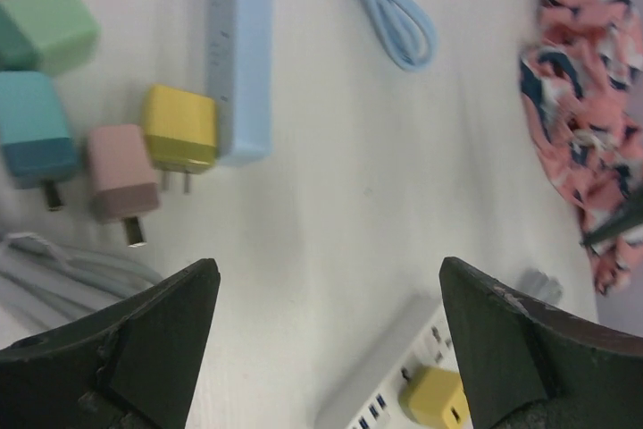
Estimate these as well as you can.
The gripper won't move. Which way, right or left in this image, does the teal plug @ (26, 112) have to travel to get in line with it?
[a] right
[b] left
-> [a]
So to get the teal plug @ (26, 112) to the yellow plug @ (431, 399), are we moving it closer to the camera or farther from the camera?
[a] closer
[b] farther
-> [b]
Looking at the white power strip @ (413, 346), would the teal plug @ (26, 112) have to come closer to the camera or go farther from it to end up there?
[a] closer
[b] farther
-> [b]
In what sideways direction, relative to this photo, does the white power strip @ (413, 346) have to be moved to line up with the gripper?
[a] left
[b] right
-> [a]
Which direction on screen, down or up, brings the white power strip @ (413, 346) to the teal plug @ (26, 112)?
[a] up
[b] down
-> [a]
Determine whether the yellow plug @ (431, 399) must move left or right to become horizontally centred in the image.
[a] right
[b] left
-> [b]
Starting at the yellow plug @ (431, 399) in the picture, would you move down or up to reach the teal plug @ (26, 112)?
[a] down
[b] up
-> [b]
